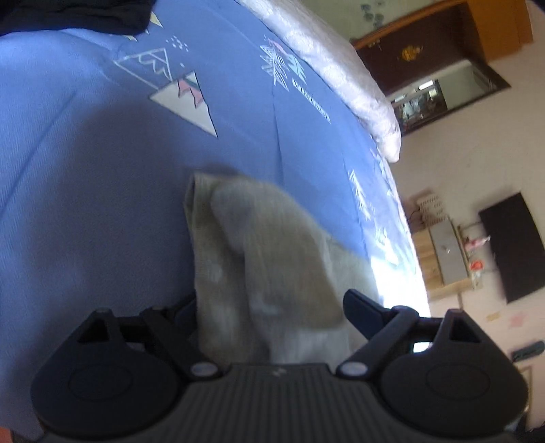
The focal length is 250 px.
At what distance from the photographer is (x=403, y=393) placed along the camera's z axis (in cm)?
4.7

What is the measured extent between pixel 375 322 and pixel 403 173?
2.330m

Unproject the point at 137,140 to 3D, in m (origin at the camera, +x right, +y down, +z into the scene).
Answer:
(-0.120, -0.079, 0.177)

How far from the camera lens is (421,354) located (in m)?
0.059

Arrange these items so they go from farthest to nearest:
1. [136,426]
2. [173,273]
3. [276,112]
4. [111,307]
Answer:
[276,112], [173,273], [111,307], [136,426]

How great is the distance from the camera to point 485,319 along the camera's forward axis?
47.23 inches

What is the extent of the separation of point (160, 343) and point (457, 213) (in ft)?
6.967

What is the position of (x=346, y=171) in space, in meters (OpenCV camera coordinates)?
(0.161, -0.153, 0.587)

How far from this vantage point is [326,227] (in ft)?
1.264

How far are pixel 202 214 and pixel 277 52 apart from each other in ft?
2.076

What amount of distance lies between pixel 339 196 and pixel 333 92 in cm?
60.1

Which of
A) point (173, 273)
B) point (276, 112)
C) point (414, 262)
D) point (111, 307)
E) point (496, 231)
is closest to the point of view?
point (111, 307)

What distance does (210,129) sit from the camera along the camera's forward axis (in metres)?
0.256

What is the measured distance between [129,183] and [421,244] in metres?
1.536

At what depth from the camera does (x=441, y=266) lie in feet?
4.033

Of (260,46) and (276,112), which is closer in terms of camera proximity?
(276,112)

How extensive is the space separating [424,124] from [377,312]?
2.650 meters

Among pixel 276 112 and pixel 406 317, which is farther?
pixel 276 112

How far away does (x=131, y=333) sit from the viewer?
0.079 metres

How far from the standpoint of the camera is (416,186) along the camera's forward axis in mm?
1951

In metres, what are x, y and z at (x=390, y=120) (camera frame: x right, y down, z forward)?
(0.518, -0.531, 1.015)

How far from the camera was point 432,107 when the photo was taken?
3329 millimetres

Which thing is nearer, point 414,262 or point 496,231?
point 414,262
